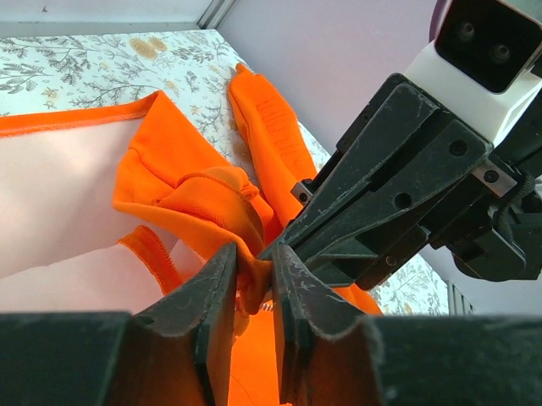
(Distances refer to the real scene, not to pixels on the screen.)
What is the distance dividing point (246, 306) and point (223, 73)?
1.837 ft

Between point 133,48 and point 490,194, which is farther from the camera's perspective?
point 133,48

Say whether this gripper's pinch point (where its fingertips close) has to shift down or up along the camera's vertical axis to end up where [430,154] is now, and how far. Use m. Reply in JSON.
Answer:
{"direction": "up", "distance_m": 0.042}

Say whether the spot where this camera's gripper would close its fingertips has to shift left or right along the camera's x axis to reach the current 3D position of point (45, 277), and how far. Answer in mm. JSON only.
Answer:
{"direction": "left", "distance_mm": 156}

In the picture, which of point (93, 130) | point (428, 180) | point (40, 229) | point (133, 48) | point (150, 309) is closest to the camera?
point (150, 309)

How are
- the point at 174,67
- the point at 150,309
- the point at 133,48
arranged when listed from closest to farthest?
1. the point at 150,309
2. the point at 133,48
3. the point at 174,67

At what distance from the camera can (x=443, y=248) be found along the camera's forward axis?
0.752 meters

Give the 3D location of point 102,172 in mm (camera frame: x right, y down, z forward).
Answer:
(-158, -28, 338)

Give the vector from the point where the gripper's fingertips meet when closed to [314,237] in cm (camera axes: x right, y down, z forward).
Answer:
(2.5, -0.5, 1.4)

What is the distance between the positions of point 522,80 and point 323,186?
95 millimetres

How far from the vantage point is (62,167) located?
31.3 centimetres

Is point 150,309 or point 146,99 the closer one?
point 150,309

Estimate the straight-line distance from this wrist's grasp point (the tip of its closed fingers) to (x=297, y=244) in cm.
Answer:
2.3

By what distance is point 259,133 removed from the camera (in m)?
0.510

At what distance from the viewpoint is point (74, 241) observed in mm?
284

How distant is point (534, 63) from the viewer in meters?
0.153

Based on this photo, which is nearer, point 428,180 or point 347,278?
point 428,180

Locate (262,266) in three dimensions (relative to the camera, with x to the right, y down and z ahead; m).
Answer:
(-0.003, 0.025, 0.147)

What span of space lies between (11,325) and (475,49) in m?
0.187

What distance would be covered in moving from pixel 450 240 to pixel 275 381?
202 mm

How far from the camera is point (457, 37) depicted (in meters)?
0.162

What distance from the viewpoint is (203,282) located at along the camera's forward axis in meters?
0.099

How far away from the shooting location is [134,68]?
0.464 metres

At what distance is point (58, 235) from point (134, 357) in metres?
0.287

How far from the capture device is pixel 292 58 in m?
0.705

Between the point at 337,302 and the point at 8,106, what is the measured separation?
0.351m

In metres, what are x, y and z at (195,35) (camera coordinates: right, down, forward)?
(-0.134, -0.296, 0.639)
